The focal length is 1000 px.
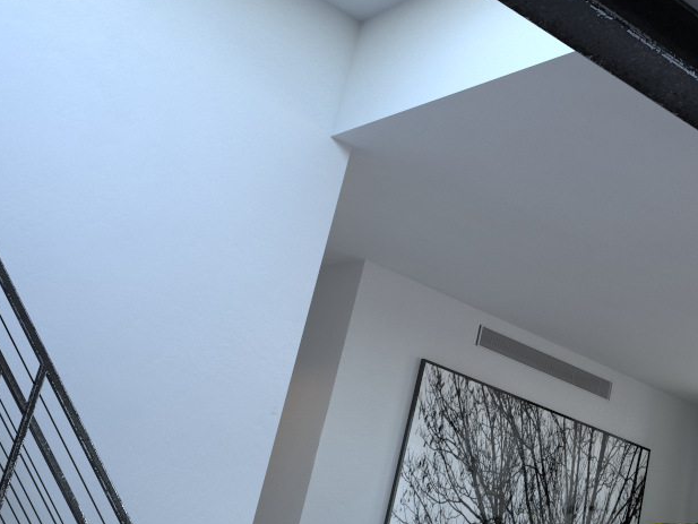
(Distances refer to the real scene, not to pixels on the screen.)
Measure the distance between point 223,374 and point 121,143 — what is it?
120cm

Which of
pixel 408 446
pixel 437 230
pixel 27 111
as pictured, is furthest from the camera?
pixel 408 446

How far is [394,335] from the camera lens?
7422 mm

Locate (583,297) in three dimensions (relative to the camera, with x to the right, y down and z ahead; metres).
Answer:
(1.59, 0.24, 6.92)

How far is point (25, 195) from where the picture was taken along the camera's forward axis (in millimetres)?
4326

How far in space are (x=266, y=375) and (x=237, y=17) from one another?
180cm

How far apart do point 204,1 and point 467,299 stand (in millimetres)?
3587

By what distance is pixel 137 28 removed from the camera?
185 inches

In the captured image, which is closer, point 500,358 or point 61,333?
point 61,333

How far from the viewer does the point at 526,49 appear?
414cm

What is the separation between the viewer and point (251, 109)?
5022 mm

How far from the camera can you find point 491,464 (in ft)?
25.6

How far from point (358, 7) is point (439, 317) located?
3023 mm

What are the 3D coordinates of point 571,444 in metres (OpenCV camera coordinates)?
(1.81, 1.48, 8.30)

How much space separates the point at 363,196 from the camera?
19.8ft

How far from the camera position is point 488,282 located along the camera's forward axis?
714cm

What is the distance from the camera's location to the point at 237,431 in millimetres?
4820

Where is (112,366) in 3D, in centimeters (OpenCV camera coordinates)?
(-107, 47, 449)

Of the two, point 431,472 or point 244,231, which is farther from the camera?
point 431,472

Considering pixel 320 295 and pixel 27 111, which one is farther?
pixel 320 295

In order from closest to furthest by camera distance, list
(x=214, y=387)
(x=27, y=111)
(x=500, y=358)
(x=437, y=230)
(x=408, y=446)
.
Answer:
(x=27, y=111) → (x=214, y=387) → (x=437, y=230) → (x=408, y=446) → (x=500, y=358)

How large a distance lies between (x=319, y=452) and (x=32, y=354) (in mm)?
3061

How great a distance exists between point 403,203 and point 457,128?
123cm
